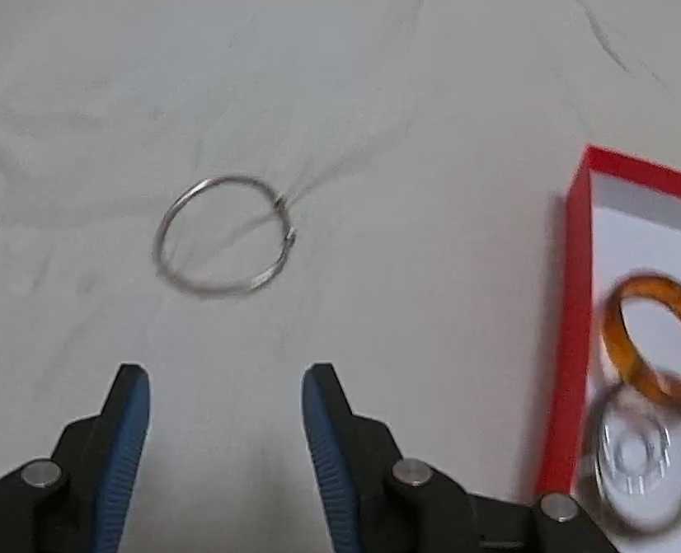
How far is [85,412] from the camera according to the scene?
0.191 metres

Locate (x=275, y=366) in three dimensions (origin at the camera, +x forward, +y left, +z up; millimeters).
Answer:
(207, 26, -37)

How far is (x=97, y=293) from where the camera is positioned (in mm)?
222

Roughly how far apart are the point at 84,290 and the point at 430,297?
163mm

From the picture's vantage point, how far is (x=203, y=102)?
0.970 feet

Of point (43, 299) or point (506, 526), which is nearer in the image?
point (506, 526)

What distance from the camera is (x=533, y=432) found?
0.194 m

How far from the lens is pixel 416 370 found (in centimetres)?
20.8

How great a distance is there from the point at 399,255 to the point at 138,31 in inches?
11.16

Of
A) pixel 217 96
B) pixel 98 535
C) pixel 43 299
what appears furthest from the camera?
pixel 217 96

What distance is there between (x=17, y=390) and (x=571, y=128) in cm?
34.1

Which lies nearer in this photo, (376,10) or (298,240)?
(298,240)

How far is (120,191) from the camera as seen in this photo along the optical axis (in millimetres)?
256

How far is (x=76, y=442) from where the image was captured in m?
0.082

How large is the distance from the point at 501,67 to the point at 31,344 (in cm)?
33.6

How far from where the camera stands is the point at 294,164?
267mm

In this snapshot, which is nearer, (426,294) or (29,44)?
(426,294)

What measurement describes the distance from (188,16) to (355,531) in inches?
15.58

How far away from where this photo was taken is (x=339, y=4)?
1.195ft

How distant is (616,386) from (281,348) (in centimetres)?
15.2

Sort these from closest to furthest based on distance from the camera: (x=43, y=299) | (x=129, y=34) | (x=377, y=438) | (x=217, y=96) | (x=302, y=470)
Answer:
(x=377, y=438) → (x=302, y=470) → (x=43, y=299) → (x=217, y=96) → (x=129, y=34)

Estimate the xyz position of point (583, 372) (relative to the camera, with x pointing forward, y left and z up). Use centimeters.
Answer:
(17.3, -9.2, -3.6)

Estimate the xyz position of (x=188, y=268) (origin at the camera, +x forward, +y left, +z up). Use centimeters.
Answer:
(23.1, 7.1, 0.4)
